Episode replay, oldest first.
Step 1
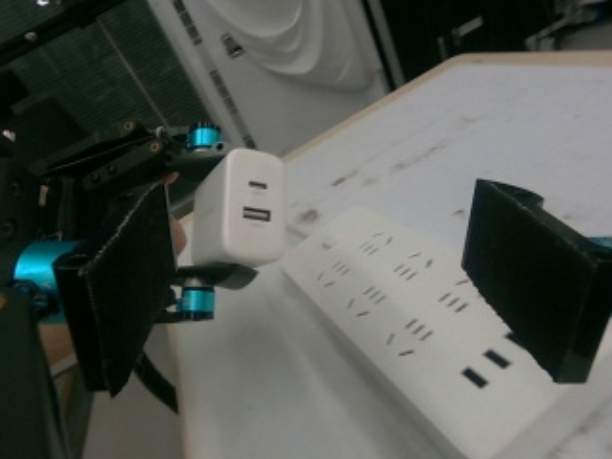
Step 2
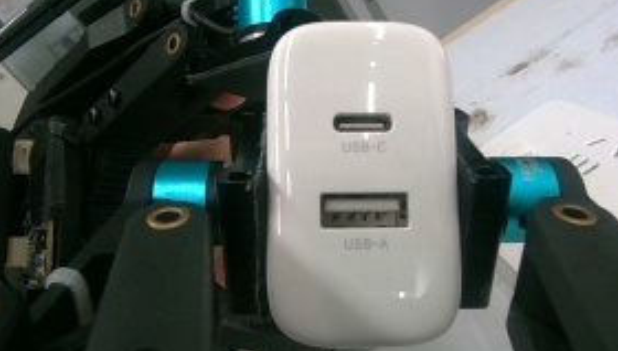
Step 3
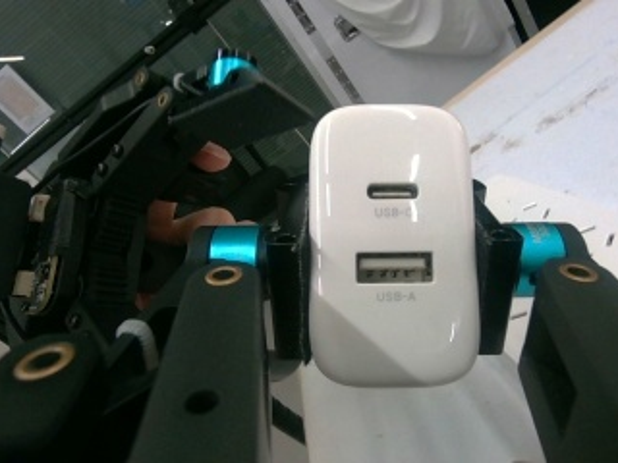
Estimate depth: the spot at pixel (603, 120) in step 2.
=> Approximately 23.1 cm
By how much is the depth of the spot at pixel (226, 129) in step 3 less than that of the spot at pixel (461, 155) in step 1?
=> 27.9 cm
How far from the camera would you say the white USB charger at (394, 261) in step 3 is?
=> Approximately 8.7 cm
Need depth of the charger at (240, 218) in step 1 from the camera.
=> Approximately 17.0 cm
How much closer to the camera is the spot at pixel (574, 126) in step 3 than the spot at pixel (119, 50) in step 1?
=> 179.7 cm
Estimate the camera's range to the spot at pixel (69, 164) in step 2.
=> Approximately 13.6 cm
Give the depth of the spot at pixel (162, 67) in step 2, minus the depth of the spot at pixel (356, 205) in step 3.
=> 2.5 cm
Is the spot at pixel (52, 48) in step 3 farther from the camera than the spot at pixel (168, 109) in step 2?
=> Yes
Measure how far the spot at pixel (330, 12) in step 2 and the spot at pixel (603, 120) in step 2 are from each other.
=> Approximately 173.1 cm
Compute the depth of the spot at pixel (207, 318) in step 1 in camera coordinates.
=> Approximately 19.2 cm
